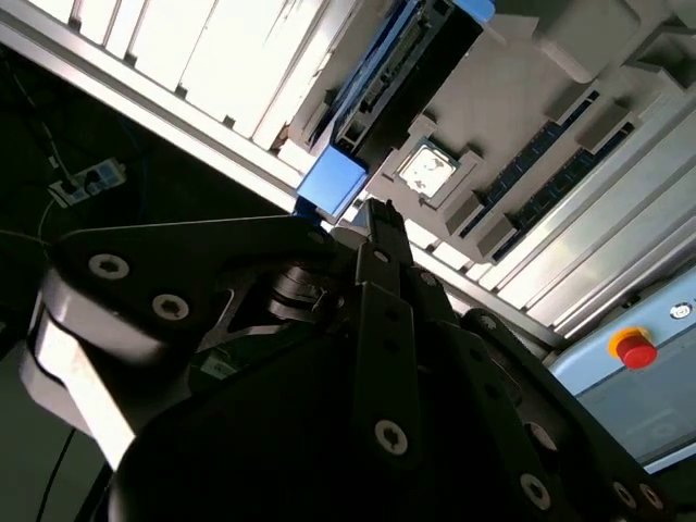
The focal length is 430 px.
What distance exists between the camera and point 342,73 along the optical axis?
0.307 meters

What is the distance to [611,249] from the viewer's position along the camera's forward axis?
38.2 cm

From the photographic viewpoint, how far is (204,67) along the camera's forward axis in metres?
0.310

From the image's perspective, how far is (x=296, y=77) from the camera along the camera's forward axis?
0.312 metres

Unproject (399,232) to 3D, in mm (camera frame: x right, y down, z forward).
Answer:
(19, -9, 153)

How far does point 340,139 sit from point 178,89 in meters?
0.201

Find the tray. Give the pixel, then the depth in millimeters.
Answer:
(522, 109), 314 millimeters

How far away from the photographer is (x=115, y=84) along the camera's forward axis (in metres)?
0.317

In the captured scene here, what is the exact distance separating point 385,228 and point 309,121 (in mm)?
182

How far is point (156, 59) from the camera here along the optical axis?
30.7cm

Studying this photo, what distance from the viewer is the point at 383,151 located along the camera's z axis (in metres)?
0.181

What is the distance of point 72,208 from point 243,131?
47.22 inches

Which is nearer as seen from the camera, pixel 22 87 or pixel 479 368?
pixel 479 368

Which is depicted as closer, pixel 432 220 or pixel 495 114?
pixel 495 114

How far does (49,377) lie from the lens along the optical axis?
0.262 ft

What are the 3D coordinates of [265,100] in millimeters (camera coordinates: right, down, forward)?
(-60, -119, 321)

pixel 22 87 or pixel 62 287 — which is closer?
pixel 62 287

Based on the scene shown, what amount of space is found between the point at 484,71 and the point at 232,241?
27.0cm

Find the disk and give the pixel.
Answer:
(328, 188)

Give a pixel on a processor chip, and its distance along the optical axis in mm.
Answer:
(426,170), 327 mm

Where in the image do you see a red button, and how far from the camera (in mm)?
(633, 350), 374 mm
